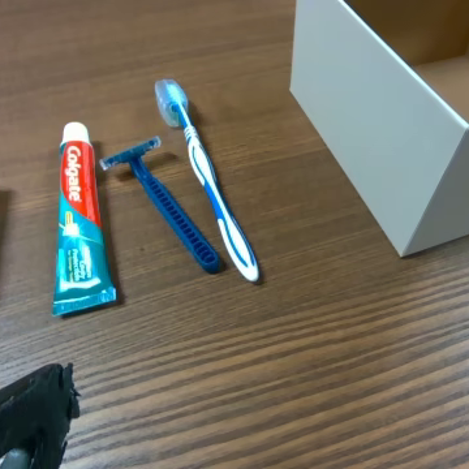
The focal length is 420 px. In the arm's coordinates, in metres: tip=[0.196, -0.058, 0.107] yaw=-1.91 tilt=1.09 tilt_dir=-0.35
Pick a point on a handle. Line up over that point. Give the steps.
Handle: at (239, 248)
Spot straight below the gripper: (267, 465)
Error right in the picture ≈ -0.020 m
Error up in the picture ≈ 0.113 m
Picture right, in the arm's axes = (cos(yaw), sin(yaw)) = (cos(-1.91), sin(-1.91)) = (-0.333, -0.943)
Picture up, in the arm's axes = (-sin(yaw), cos(yaw)) = (0.943, -0.333)
Move = error right × picture right + error up × picture up = -0.020 × (-0.333, -0.943) + 0.113 × (0.943, -0.333) = (0.113, -0.019) m
New position = tip + move = (0.196, -0.058) + (0.113, -0.019) = (0.309, -0.077) m
Distance to move = √(0.113² + (-0.019)²) = 0.115 m
Lined up before the move (within 0.02 m)? 0.115 ≥ 0.02, so no
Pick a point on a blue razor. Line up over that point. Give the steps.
Blue razor: at (194, 241)
Spot straight below the gripper: (267, 465)
Error right in the picture ≈ -0.047 m
Error up in the picture ≈ 0.119 m
Picture right, in the arm's axes = (cos(yaw), sin(yaw)) = (cos(-1.91), sin(-1.91)) = (-0.333, -0.943)
Picture up, in the arm's axes = (-sin(yaw), cos(yaw)) = (0.943, -0.333)
Move = error right × picture right + error up × picture up = -0.047 × (-0.333, -0.943) + 0.119 × (0.943, -0.333) = (0.128, 0.005) m
New position = tip + move = (0.196, -0.058) + (0.128, 0.005) = (0.324, -0.053) m
Distance to move = √(0.128² + 0.005²) = 0.128 m
Lined up before the move (within 0.02 m)? 0.128 ≥ 0.02, so no
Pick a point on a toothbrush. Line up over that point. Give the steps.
Toothbrush: at (171, 98)
Spot straight below the gripper: (267, 465)
Error right in the picture ≈ -0.078 m
Error up in the picture ≈ 0.238 m
Picture right, in the arm's axes = (cos(yaw), sin(yaw)) = (cos(-1.91), sin(-1.91)) = (-0.333, -0.943)
Picture up, in the arm's axes = (-sin(yaw), cos(yaw)) = (0.943, -0.333)
Move = error right × picture right + error up × picture up = -0.078 × (-0.333, -0.943) + 0.238 × (0.943, -0.333) = (0.250, -0.006) m
New position = tip + move = (0.196, -0.058) + (0.250, -0.006) = (0.446, -0.064) m
Distance to move = √(0.250² + (-0.006)²) = 0.250 m
Lined up before the move (within 0.02 m)? 0.250 ≥ 0.02, so no
